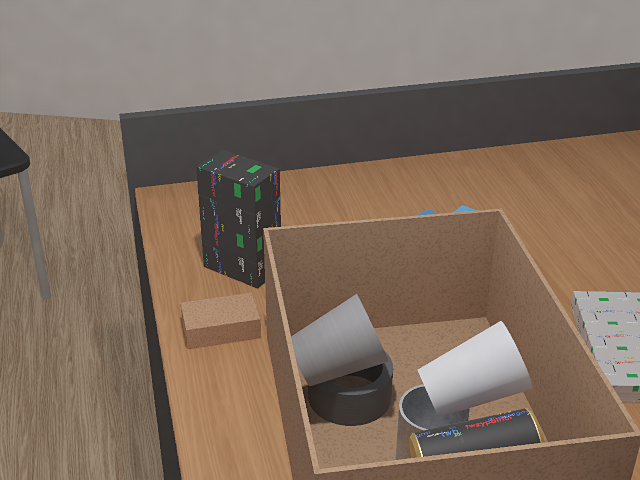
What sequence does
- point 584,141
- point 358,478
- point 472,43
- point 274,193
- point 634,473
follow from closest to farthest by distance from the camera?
1. point 358,478
2. point 634,473
3. point 274,193
4. point 584,141
5. point 472,43

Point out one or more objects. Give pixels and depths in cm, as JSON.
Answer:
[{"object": "cup", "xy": [338, 344], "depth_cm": 104.1}]

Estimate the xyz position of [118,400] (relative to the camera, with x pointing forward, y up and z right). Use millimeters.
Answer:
(2421, -411, -516)

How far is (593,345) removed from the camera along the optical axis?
118.3 cm

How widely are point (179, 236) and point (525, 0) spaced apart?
2.223 metres

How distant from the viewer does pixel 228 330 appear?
1.216 meters

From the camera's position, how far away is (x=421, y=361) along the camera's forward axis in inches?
47.00

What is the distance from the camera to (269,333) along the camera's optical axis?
118.9 cm

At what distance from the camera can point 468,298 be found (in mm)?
1248

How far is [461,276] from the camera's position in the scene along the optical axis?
1226 millimetres

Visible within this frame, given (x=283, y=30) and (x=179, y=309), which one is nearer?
(x=179, y=309)

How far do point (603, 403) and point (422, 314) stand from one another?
36.4cm

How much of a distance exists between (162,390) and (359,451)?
823 mm

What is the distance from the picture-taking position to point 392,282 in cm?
121.4

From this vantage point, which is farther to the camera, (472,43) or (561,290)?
(472,43)

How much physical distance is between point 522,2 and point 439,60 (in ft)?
1.169

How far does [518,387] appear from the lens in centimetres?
96.5

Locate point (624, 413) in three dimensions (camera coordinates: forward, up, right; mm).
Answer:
(877, -161, 282)
